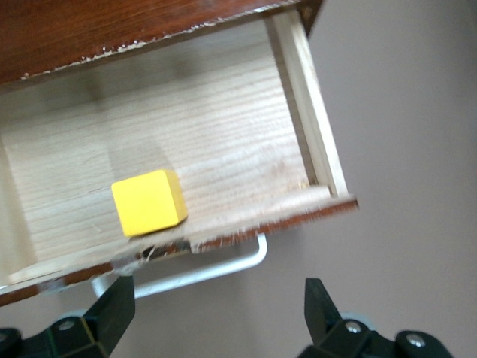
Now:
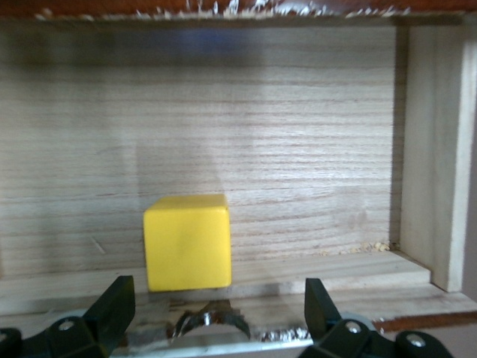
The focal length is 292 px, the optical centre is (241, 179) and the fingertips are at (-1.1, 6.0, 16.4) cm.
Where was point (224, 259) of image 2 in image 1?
[169, 205]
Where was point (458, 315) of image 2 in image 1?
[337, 205]
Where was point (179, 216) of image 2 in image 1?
[133, 181]
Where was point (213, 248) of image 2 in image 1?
[161, 199]
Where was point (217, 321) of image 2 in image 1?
[175, 250]
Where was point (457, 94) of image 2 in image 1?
[298, 58]
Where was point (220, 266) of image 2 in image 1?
[168, 211]
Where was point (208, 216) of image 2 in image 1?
[152, 177]
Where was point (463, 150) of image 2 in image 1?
[314, 93]
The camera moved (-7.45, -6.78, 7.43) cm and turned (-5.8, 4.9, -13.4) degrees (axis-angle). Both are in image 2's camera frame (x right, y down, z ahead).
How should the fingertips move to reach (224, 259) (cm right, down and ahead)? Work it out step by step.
Match in image 1: (169, 205)
Lens distortion: small
With the camera's turn undone = (169, 205) rotated by (5.8, -4.9, 13.4) degrees = (141, 155)
Disparity in y = 155 - 259 = -104 px
Pixels from centre = 155 - 179 = -24 px
Depth = (focal length × move down - pixels from centre × move ahead) / disparity = (292 × (-6.78) - (-24) × 7.43) / (-104) = (-1979.76 - (-178.32)) / (-104) = -1801.44 / (-104) = 17.3 cm
Right of the camera = (x - centre x) × depth / focal length = (224 - 241) × 17.3 / 292 = -1.0 cm
Down from the camera = (y - centre y) × depth / focal length = (259 - 179) × 17.3 / 292 = 4.7 cm
From the fingertips = (right, down, depth) - fingertips = (-1.0, 4.7, 17.3) - (-1.1, 6.0, 16.4) = (0.1, -1.3, 0.9) cm
Between the fingers? maybe
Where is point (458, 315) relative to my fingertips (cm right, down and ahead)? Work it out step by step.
Match in image 1: (337, 205)
Lens distortion: small
With the camera's turn undone = (337, 205) rotated by (5.8, -4.9, 13.4) degrees = (305, 193)
Disparity in x = 305 - 458 = -153 px
Pixels from centre = 305 - 241 = 64 px
Depth = (focal length × move right - pixels from centre × move ahead) / disparity = (292 × (-7.45) - 64 × 7.43) / (-153) = (-2175.4 - 475.52) / (-153) = -2650.92 / (-153) = 17.3 cm
Right of the camera ≈ 13.0 cm
Down from the camera ≈ 8.2 cm
From the fingertips = (right, down, depth) - fingertips = (13.0, 8.2, 17.3) - (-1.1, 6.0, 16.4) = (14.1, 2.2, 0.9) cm
Between the fingers? no
